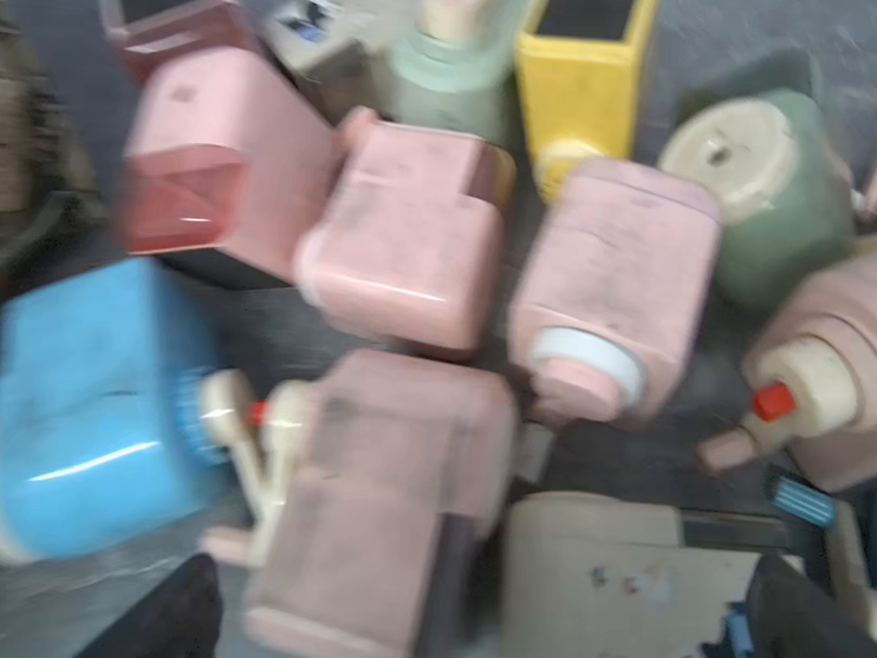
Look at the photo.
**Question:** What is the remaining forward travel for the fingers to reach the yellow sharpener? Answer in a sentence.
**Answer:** Along the gripper's pointing direction, the yellow sharpener lies ahead of the fingertips by 15.4 cm.

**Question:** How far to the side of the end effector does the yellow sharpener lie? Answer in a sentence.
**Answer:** The horizontal offset in the image from the tool tip to the yellow sharpener is 3.8 cm to the right.

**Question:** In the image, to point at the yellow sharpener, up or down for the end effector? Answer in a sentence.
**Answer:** Going by the hand-eye camera, the hand must shift toward the yellow sharpener up.

